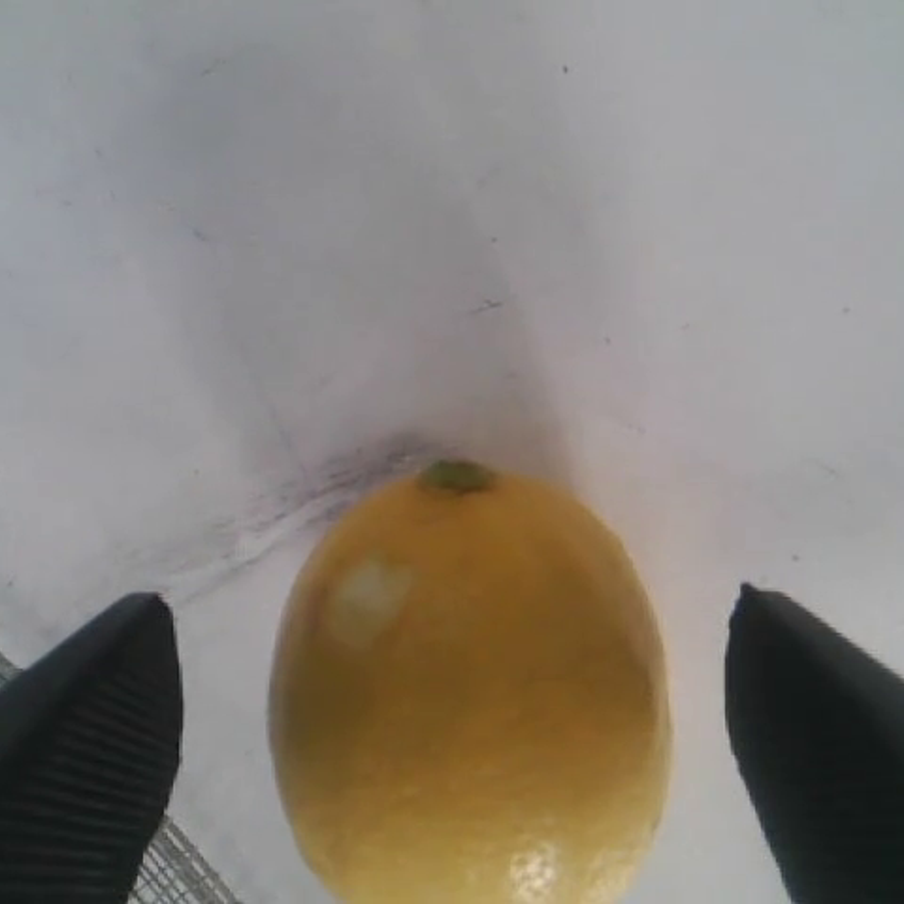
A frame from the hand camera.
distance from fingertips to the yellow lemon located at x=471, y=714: 16 millimetres
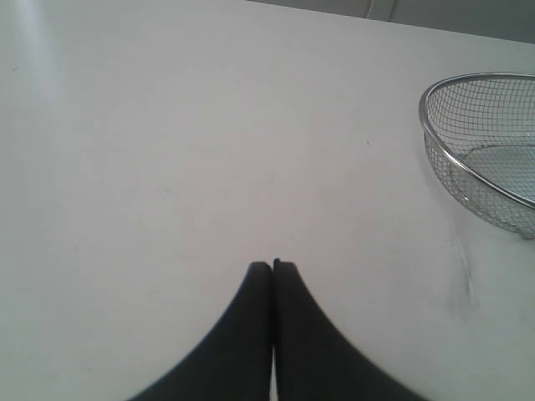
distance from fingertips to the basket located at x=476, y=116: 421 millimetres
